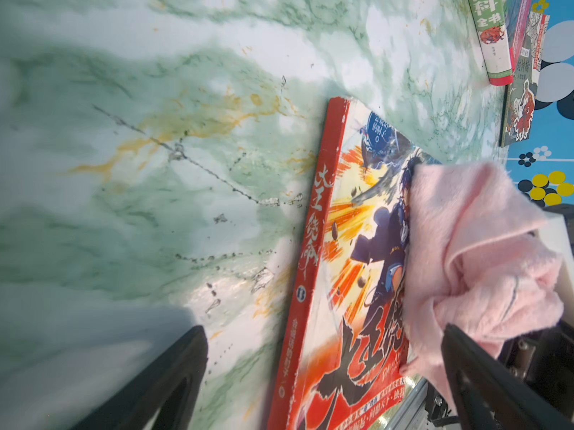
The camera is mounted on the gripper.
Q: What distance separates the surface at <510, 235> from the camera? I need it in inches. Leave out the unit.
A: 5.4
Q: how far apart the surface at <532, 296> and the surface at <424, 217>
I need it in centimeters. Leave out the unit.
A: 7.7
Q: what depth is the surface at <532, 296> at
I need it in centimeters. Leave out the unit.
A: 13.3
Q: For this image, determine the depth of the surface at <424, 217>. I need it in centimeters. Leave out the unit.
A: 16.3
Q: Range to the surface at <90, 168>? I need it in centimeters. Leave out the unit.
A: 7.6
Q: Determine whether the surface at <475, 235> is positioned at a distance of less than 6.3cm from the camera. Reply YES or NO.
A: NO.
